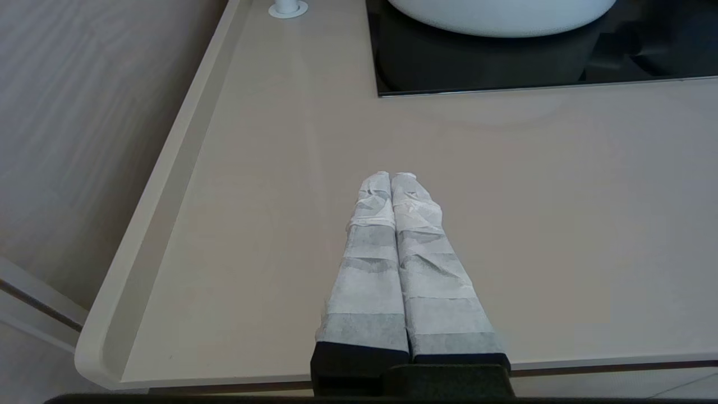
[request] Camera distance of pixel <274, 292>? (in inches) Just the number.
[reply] 9.9
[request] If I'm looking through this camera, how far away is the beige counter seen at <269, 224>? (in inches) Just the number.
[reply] 11.3
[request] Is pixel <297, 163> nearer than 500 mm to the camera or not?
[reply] yes
